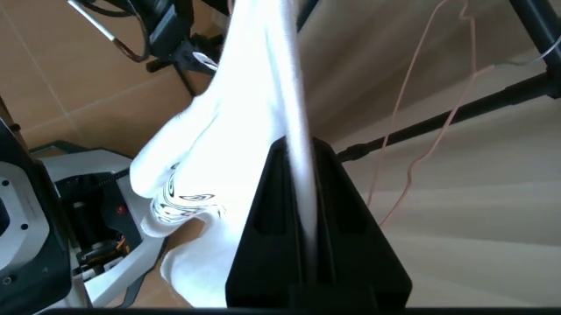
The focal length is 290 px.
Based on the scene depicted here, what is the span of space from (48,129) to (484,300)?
1573mm

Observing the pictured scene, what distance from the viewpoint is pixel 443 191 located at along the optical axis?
2.496 feet

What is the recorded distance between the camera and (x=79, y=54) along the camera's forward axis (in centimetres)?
114.7

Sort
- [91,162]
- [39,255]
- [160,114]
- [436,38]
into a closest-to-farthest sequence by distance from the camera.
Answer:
[39,255] < [436,38] < [91,162] < [160,114]

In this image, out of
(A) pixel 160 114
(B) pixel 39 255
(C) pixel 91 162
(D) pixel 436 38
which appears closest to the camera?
(B) pixel 39 255

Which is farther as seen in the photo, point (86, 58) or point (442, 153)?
point (86, 58)

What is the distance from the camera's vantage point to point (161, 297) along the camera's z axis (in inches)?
46.29

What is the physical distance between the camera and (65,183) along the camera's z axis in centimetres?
87.6

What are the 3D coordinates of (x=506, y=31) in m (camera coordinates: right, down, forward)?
(0.399, -0.217, 0.488)

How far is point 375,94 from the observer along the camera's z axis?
0.826 metres

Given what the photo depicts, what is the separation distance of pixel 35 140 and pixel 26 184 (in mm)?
908

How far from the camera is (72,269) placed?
36.2 cm

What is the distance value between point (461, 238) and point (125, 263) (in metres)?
1.016

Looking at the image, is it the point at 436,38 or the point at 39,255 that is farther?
the point at 436,38

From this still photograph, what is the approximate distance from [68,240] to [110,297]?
2.010ft

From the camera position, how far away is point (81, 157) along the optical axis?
89.7 cm

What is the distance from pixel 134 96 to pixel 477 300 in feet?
4.678

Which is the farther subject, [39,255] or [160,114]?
[160,114]

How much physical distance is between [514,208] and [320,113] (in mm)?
696

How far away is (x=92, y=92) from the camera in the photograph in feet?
3.768

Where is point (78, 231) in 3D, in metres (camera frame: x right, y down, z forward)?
(-0.653, 0.251, 0.918)

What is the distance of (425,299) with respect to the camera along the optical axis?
102.3 cm

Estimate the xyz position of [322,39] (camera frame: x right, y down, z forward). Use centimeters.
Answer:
(14.0, -36.3, 88.6)
